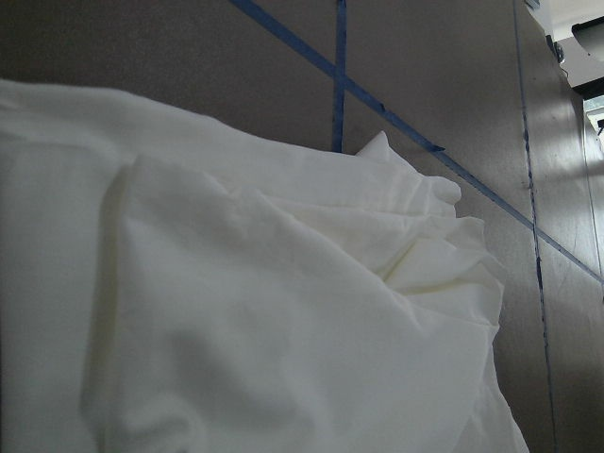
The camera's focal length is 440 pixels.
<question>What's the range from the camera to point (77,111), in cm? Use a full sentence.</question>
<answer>The range from the camera to point (77,111) is 14 cm.</answer>
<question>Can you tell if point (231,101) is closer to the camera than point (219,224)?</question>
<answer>No</answer>
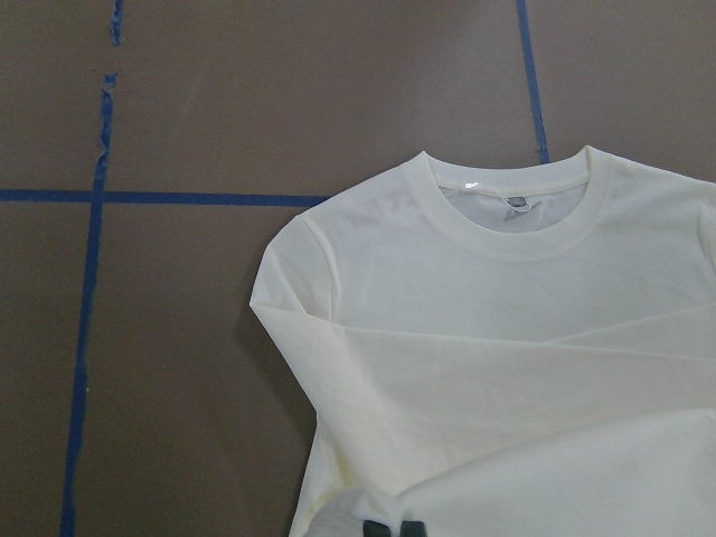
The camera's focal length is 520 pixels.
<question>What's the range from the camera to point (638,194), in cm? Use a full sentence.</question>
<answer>The range from the camera to point (638,194) is 37 cm.</answer>
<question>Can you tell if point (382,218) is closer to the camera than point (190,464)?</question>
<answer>No</answer>
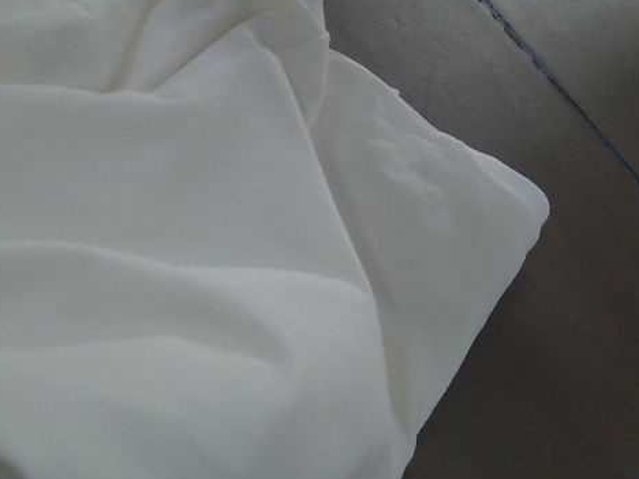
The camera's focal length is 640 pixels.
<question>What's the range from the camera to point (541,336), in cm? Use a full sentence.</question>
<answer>The range from the camera to point (541,336) is 33 cm.</answer>
